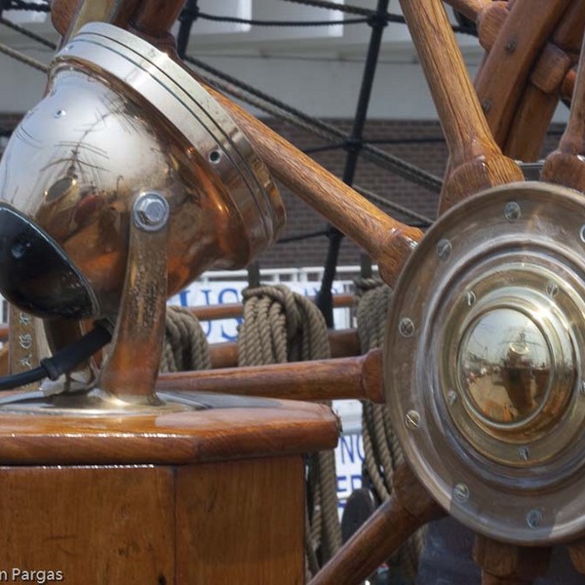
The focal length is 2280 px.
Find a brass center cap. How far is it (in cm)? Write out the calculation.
Pixel: (505, 367)
Edges: (502, 308), (509, 424)
Size in the image = sqrt((509 - 502)^2 + (424 - 308)^2) = 116 px
Real size: about 10.6 cm
Distance = focal length * real size / size in the image = 2280 * 10.6 / 116 = 208.3 cm
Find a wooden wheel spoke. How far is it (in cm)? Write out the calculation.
Pixel: (289, 380)
Edges: (156, 384), (380, 378)
Size in the image = sqrt((380 - 156)^2 + (384 - 378)^2) = 224 px
Real size: about 23.3 cm
Distance = focal length * real size / size in the image = 2280 * 23.3 / 224 = 237.2 cm
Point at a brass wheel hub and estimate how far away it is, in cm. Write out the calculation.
Pixel: (539, 362)
Edges: (536, 183), (539, 543)
Size in the image = sqrt((539 - 536)^2 + (543 - 183)^2) = 360 px
Real size: about 32.8 cm
Distance = focal length * real size / size in the image = 2280 * 32.8 / 360 = 207.7 cm
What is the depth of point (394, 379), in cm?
221.6
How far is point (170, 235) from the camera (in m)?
1.837
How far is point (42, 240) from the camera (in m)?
1.828
